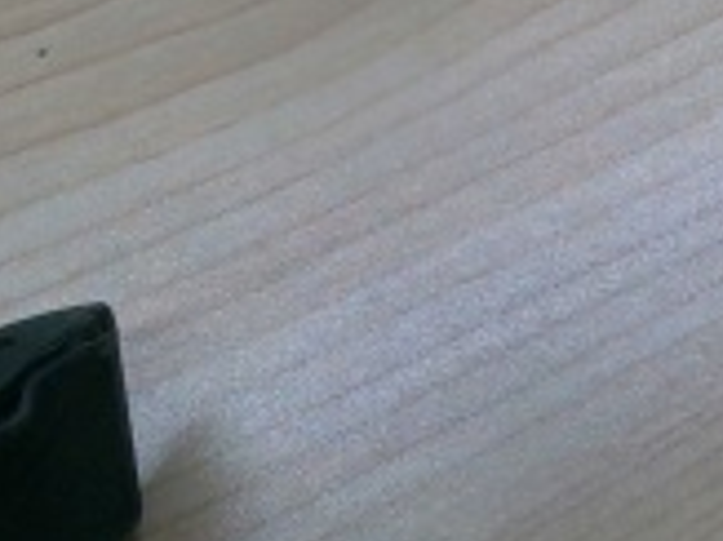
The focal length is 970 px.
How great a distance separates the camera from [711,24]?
0.12 meters

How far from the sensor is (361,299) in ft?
0.35

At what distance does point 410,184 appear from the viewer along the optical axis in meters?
0.11

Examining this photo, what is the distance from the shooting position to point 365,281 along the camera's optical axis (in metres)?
0.11

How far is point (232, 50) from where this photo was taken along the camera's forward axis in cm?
12.6

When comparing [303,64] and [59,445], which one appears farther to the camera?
[303,64]

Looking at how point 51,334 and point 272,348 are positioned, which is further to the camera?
point 272,348

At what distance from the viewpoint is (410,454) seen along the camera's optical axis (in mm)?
99

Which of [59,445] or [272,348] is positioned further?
[272,348]

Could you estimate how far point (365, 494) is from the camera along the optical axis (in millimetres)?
98

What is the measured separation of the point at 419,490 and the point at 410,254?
0.03m

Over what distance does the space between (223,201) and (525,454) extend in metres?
0.05

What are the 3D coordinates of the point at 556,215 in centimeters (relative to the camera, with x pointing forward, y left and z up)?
(10.9, -2.3, 0.6)

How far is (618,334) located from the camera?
102mm

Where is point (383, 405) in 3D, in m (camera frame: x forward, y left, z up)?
(0.102, -0.003, -0.014)

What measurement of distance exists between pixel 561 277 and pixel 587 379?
0.01 m

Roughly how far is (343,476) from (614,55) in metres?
0.06

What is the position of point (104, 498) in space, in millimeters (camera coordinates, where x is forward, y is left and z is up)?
(86, 22, -20)

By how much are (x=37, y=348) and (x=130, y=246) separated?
3.5 centimetres

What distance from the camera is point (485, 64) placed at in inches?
4.75

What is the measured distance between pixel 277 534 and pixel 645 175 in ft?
0.19
